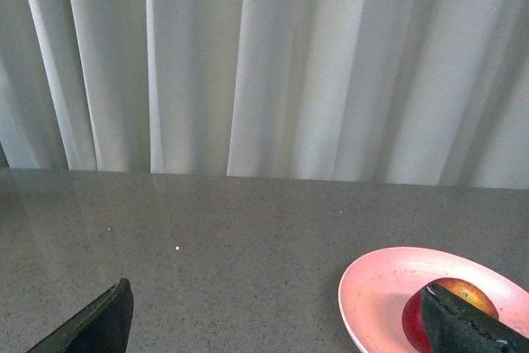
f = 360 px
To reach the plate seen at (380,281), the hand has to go right.
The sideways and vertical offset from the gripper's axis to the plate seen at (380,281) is 6.7 inches to the right and 9.0 inches down.
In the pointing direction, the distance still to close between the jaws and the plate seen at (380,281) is 10.9 inches.
